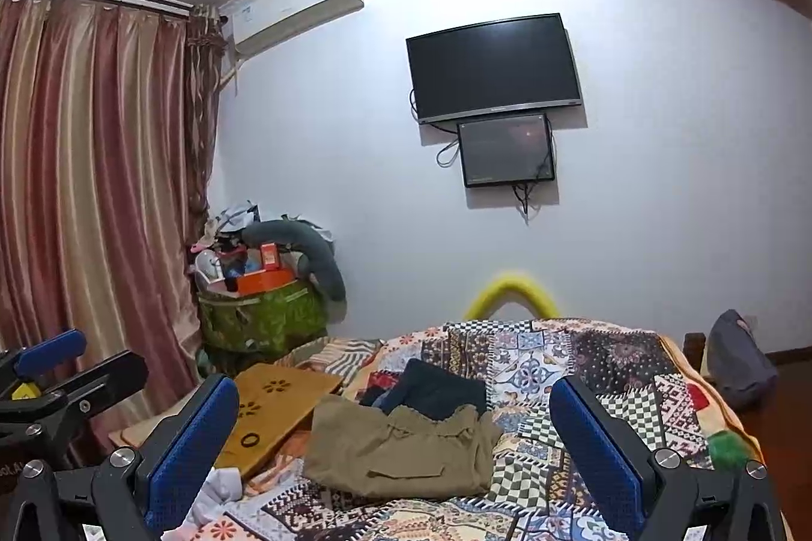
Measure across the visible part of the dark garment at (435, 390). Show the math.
Actual size ≈ 18.7 cm
Edge pixels: (394, 385), (485, 397)
Size in pixels = √((485 − 394)² + (397 − 385)²) = 92 px
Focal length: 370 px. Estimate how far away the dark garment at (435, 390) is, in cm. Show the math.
Depth = focal length × actual size / size in pixels = 370 × 18.7 / 92 = 75.2 cm
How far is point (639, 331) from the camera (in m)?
0.800
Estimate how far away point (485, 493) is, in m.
0.416
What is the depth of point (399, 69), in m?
1.612
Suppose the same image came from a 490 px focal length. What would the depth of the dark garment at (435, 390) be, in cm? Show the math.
Depth = focal length × actual size / size in pixels = 490 × 18.7 / 92 = 99.6 cm
